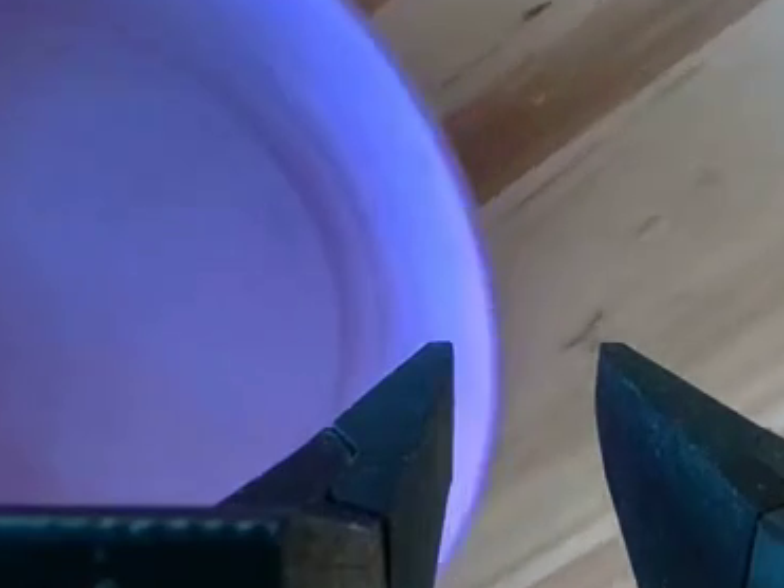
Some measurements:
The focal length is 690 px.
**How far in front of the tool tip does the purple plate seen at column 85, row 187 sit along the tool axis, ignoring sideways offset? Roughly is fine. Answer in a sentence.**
The approach depth from the fingertips to the purple plate seen at column 85, row 187 is about 0.04 m.

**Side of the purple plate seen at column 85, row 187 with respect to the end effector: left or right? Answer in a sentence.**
Aligning the TCP with the purple plate seen at column 85, row 187 requires a shift to the left.

